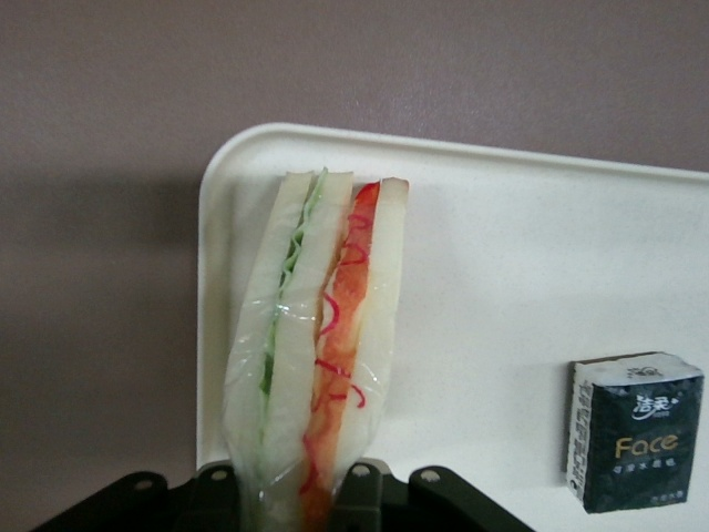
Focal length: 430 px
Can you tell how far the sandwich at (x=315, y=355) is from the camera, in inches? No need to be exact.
approximately 5 in
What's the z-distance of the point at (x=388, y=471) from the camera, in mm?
approximately 118 mm
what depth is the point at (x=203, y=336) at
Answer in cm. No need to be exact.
approximately 20 cm
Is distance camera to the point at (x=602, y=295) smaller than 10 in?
yes
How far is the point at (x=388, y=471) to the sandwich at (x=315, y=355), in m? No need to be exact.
approximately 0.04 m
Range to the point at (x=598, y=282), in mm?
approximately 210 mm
